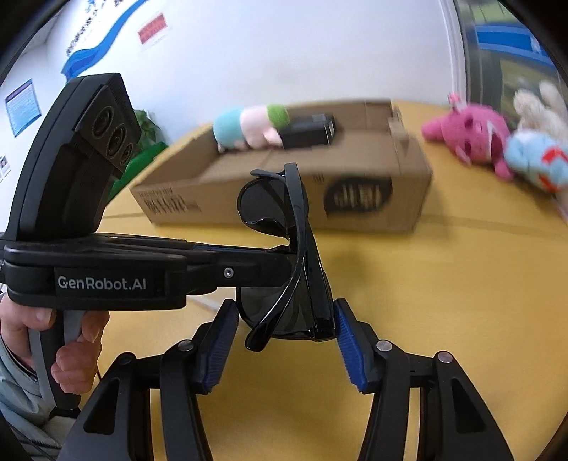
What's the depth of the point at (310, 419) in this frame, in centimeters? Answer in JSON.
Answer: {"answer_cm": 13.1}
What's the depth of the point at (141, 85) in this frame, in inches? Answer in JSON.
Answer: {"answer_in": 33.7}
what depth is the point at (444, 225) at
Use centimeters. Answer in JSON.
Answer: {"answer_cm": 22.2}
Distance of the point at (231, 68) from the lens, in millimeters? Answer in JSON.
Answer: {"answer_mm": 753}
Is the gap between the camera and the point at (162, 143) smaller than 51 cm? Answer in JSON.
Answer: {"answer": false}
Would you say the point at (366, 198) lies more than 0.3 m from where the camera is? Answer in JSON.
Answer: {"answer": false}
